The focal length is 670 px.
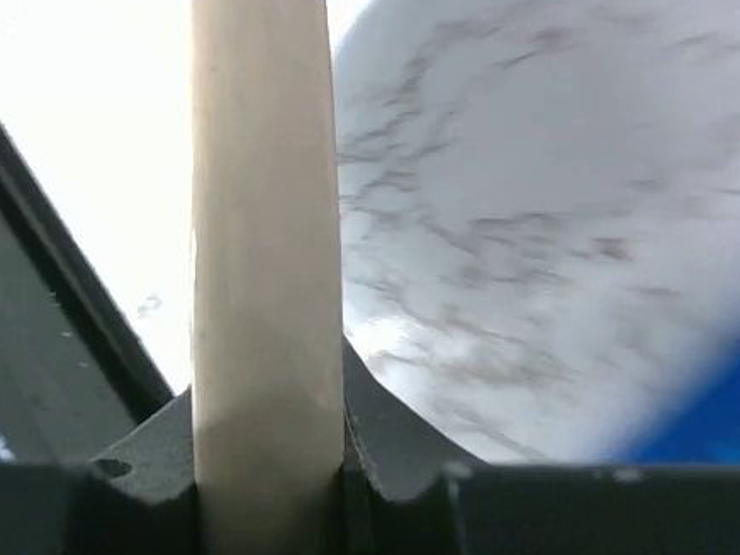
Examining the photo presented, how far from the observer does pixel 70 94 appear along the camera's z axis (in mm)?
322

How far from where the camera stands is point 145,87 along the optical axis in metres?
0.305

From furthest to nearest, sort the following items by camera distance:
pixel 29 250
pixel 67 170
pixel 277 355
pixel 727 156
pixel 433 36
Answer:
1. pixel 29 250
2. pixel 67 170
3. pixel 433 36
4. pixel 727 156
5. pixel 277 355

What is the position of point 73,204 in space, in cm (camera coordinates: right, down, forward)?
(-16.0, -3.9, 34.3)

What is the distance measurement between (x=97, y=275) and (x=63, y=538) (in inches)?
13.65

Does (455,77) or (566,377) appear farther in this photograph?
(566,377)

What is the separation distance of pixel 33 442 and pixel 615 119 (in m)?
0.379

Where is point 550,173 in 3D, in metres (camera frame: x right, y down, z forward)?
(0.067, -0.039, 0.253)

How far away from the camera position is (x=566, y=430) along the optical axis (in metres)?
0.282

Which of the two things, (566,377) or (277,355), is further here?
(566,377)

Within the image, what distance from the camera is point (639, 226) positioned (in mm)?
249

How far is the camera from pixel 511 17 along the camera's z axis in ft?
0.793

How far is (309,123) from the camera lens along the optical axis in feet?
0.252

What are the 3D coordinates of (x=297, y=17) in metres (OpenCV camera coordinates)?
(-0.009, -0.031, 0.078)

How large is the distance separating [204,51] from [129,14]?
258 mm

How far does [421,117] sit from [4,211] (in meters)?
0.254

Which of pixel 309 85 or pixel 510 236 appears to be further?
pixel 510 236

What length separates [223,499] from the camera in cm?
7.1

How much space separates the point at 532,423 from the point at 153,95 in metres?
0.225

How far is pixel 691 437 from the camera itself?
0.255 metres

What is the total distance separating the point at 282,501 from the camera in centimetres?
7.4

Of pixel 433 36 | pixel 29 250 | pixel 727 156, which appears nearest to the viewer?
pixel 727 156

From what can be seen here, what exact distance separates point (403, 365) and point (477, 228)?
72 mm
